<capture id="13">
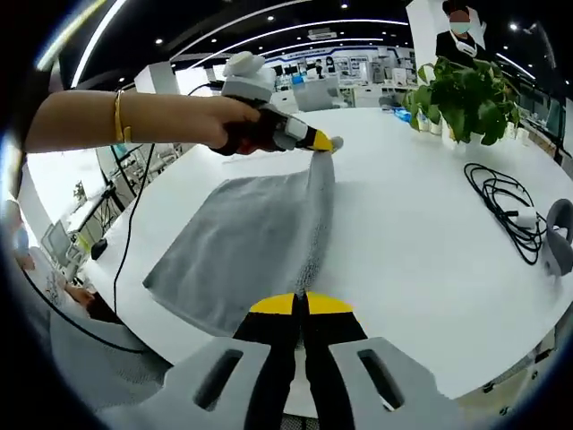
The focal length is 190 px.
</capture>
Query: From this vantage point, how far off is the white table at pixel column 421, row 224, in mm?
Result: 257
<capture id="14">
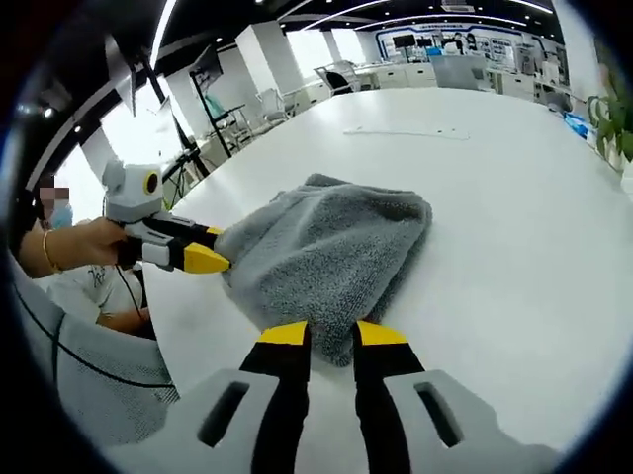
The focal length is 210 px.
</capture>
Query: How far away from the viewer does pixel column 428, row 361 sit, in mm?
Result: 120
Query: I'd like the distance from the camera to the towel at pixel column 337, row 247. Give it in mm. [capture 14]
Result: 165
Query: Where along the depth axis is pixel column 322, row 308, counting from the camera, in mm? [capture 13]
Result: 89
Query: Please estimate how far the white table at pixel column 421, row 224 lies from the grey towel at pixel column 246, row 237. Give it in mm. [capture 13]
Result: 293
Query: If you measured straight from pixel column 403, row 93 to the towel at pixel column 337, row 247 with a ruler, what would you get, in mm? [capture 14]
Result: 896
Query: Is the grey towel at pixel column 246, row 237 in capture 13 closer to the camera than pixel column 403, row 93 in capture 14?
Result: yes
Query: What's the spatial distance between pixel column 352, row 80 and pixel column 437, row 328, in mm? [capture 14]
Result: 3116
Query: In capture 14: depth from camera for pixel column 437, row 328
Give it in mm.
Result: 136
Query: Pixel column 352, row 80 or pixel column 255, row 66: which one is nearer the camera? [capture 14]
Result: pixel column 352, row 80
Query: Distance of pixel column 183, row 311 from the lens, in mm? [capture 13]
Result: 215
